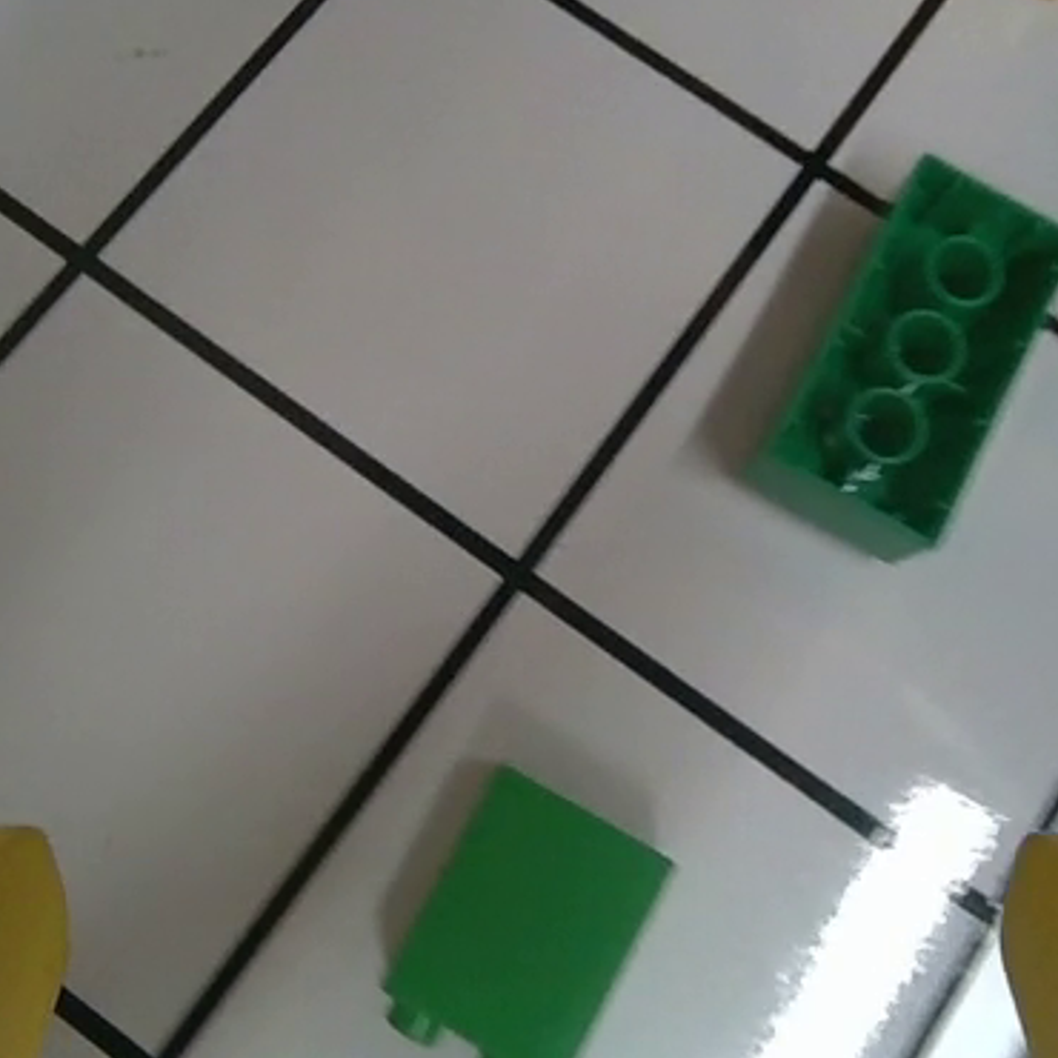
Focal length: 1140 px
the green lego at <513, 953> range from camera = 7 in
